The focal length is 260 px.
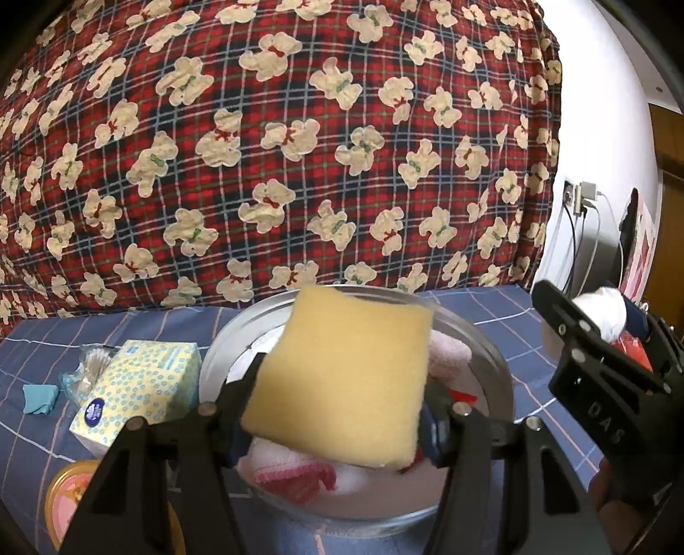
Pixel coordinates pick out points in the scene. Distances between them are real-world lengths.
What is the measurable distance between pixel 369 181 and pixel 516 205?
13.49 inches

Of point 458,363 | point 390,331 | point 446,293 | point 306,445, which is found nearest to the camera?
point 306,445

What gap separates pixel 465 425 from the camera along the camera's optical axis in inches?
2.61

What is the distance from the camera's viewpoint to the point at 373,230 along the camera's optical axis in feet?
1.30

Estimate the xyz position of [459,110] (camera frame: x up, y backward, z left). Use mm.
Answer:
(308, -326, -212)

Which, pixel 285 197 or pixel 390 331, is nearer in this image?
pixel 390 331

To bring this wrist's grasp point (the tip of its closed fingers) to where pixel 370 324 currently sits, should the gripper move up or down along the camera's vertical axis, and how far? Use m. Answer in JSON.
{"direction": "up", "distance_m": 0.023}

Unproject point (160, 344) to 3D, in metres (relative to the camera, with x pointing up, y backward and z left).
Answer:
(-0.051, -0.210, 0.168)

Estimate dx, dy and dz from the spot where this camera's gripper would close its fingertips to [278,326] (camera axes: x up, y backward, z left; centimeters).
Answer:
(-0.7, -18.0, 6.8)

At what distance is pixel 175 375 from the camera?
0.18 meters

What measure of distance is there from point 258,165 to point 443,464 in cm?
34.2

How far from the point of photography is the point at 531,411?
0.21 metres

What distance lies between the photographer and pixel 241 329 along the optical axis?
0.26 meters

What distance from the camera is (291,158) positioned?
0.995ft

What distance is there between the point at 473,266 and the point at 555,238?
0.35m

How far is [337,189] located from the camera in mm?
347

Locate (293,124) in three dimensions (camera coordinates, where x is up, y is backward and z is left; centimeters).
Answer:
(21.4, -28.2, 5.2)

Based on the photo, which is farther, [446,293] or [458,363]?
[446,293]

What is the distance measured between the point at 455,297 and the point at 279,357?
0.44 m

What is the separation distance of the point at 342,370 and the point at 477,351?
22.3cm

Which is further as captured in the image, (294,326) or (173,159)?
(173,159)

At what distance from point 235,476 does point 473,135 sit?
0.56 m

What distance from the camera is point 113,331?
28.9 centimetres

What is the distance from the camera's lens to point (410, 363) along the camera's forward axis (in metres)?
0.09

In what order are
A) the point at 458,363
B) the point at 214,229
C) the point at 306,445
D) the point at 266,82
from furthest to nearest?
the point at 214,229 > the point at 266,82 > the point at 458,363 > the point at 306,445

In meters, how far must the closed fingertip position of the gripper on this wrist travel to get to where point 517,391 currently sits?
0.26

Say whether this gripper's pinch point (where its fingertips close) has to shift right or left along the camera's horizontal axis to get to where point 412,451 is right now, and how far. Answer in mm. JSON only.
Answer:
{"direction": "right", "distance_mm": 24}
